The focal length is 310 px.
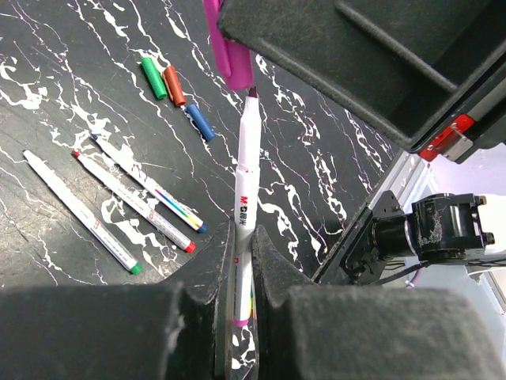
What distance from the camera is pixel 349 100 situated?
105 millimetres

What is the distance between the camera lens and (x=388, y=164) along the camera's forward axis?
57.4 centimetres

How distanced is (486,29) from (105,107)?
0.280m

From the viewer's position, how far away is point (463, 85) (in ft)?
0.329

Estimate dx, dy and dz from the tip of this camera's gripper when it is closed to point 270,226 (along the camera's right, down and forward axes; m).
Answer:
(0.028, 0.021, 0.218)

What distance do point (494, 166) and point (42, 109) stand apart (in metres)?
0.735

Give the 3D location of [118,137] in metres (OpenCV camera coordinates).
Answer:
(-0.119, -0.050, 0.286)

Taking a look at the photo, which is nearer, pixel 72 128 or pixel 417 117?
pixel 417 117

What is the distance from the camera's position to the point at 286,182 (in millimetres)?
402

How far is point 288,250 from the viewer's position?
1.237ft

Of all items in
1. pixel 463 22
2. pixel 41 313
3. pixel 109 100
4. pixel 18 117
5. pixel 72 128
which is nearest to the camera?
pixel 41 313

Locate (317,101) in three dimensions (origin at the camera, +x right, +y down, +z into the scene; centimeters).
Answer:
(11.0, -14.2, 48.7)

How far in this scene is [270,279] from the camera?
0.083 m

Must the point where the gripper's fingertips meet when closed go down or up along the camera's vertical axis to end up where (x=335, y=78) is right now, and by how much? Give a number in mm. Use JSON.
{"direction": "up", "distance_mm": 58}

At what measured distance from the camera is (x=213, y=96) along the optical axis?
364mm

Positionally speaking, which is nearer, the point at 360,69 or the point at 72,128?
the point at 360,69

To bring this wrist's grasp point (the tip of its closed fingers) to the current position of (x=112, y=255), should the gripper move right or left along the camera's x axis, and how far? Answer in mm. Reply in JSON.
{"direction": "left", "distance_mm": 111}

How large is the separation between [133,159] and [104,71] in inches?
3.51

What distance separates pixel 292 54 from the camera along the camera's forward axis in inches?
3.94

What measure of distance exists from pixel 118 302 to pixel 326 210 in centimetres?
42.3

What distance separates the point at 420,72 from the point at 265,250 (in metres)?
0.079

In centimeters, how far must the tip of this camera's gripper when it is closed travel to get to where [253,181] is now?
3.4

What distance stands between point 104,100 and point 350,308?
1.007 ft

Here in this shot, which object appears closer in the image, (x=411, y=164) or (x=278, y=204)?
(x=278, y=204)

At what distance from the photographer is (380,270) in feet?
1.522

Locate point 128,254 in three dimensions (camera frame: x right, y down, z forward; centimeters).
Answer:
(-9.9, 5.2, 25.7)

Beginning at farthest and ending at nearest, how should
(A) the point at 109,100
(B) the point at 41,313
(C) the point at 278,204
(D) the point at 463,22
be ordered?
(C) the point at 278,204
(A) the point at 109,100
(D) the point at 463,22
(B) the point at 41,313
